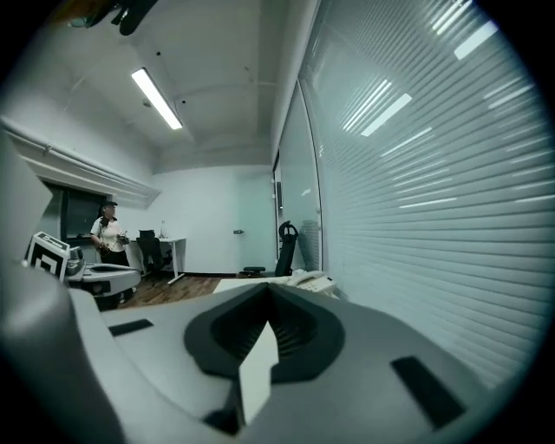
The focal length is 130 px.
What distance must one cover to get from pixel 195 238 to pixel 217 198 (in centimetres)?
98.5

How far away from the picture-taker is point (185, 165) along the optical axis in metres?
2.629

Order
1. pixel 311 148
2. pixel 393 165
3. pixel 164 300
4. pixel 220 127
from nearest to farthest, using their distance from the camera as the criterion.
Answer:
pixel 393 165
pixel 311 148
pixel 164 300
pixel 220 127

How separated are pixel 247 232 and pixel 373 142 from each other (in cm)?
255.1

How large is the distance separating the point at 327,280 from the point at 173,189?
135.19 inches

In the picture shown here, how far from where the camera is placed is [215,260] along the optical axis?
8.450ft

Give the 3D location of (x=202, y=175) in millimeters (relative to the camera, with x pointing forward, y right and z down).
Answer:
(2664, -1670, -1021)

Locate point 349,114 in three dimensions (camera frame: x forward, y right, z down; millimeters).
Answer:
(443, 322, -468)

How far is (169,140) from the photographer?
244.9 centimetres

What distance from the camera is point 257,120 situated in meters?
2.411

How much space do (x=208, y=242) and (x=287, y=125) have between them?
2.552 m

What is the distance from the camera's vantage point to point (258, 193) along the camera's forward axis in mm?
2776

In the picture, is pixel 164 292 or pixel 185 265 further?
pixel 185 265

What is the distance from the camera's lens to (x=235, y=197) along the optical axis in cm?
271.3

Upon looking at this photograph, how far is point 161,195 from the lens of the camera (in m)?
2.501

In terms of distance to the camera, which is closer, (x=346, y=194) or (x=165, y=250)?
(x=346, y=194)

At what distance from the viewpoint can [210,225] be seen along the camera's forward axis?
2.609m

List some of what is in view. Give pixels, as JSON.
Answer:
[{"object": "person", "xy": [108, 230]}]
